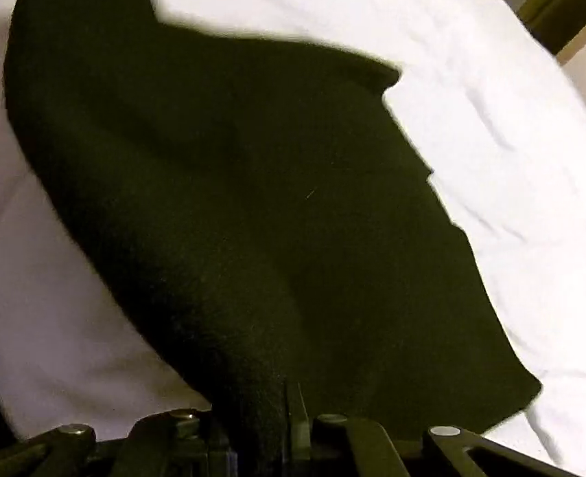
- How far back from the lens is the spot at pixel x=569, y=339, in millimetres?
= 539
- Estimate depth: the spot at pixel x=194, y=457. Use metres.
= 0.090
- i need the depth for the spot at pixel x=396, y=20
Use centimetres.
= 74.3
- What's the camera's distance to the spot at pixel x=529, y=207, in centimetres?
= 66.1
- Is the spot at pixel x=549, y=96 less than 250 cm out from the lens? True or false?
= True
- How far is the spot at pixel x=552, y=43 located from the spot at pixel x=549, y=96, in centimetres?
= 221.8
